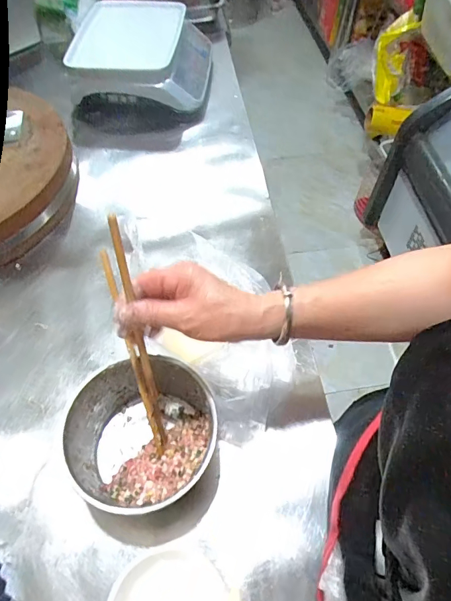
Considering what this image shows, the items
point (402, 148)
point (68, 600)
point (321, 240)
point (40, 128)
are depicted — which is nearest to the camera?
point (68, 600)

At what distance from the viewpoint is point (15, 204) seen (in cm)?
62.0

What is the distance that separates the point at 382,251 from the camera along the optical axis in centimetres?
169.5

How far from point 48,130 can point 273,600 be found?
2.373ft

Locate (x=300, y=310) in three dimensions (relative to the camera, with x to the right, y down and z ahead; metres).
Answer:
(0.066, 0.009, 0.351)

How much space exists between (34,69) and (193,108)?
0.494 m

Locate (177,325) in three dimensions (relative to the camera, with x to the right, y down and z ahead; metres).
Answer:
(-0.041, 0.021, 0.342)

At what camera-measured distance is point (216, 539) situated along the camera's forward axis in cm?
44.8

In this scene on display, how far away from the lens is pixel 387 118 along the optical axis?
1.614 metres

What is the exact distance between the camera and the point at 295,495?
47.6cm

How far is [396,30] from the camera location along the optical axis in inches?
62.75

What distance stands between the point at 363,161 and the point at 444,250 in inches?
79.00

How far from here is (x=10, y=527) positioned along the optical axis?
45.0cm

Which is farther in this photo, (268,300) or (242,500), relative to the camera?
(242,500)

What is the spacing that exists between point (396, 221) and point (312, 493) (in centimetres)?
115.2

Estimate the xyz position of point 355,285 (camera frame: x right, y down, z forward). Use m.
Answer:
(0.116, -0.013, 0.358)

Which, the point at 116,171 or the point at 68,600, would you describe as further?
the point at 116,171

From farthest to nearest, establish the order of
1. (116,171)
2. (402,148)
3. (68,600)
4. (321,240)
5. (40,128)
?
(321,240), (402,148), (116,171), (40,128), (68,600)

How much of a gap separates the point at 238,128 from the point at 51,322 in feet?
1.747

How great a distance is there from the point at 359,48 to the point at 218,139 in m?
1.771

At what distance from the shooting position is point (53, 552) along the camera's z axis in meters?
0.441

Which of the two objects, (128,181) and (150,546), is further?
(128,181)

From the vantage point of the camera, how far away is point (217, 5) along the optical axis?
3.221ft
